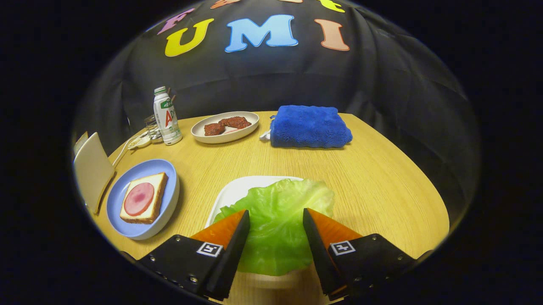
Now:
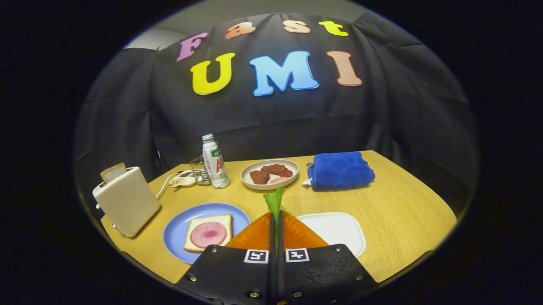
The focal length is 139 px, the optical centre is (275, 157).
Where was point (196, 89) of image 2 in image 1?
[168, 52]
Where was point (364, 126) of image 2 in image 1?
[345, 90]
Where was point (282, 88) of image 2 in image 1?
[257, 44]
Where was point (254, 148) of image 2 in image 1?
[218, 105]
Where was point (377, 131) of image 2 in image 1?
[360, 97]
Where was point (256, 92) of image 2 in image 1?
[228, 49]
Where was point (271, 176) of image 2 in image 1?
[227, 128]
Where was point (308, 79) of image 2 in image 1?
[287, 38]
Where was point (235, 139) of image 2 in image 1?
[199, 95]
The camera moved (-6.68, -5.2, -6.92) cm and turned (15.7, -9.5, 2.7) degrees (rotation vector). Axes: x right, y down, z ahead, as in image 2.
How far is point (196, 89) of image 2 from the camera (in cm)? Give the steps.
Same point in image 1: (168, 52)
Lens distortion: too large to triangulate
Estimated depth ≈ 71.3 cm
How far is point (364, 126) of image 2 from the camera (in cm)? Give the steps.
Same point in image 1: (345, 90)
Lens distortion: too large to triangulate
Estimated depth ≈ 68.5 cm
